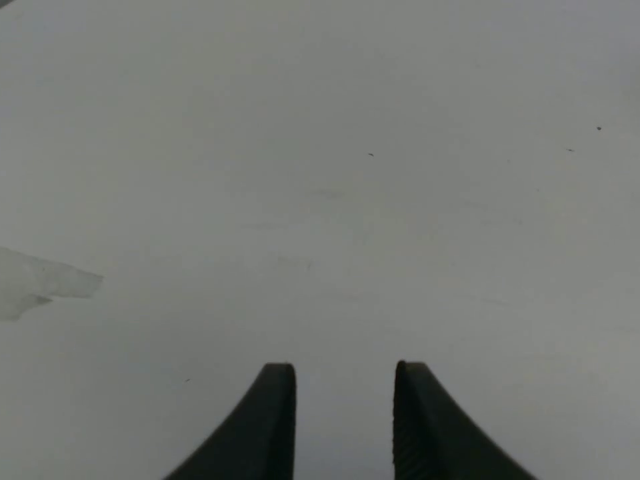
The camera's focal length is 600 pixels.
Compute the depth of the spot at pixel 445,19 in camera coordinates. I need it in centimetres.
49.9 cm

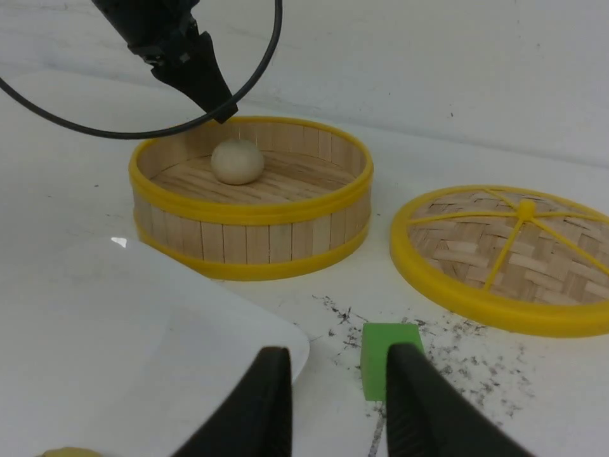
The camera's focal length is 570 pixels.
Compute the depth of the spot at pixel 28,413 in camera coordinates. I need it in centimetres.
34.1 cm

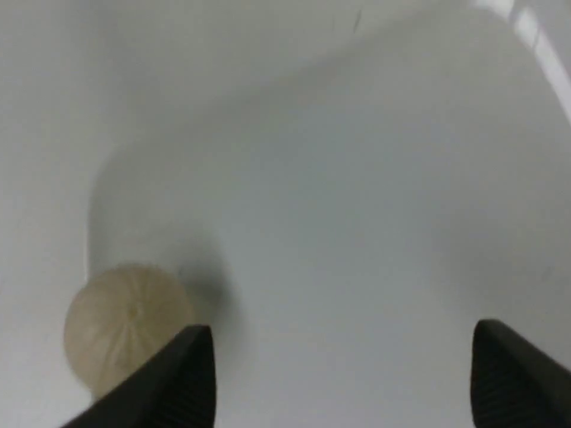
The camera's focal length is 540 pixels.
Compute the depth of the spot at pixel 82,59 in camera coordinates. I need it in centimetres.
37.4 cm

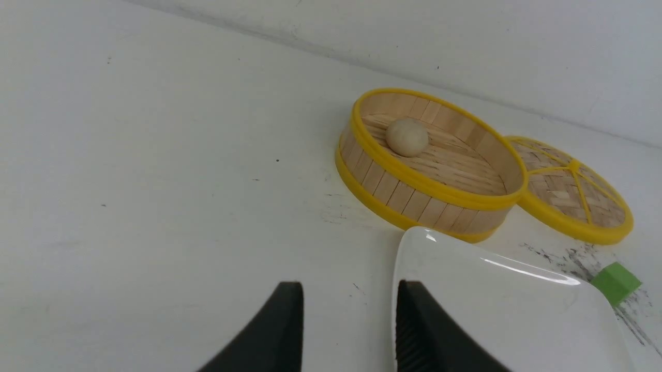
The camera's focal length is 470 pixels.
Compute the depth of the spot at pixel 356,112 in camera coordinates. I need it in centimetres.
50.6 cm

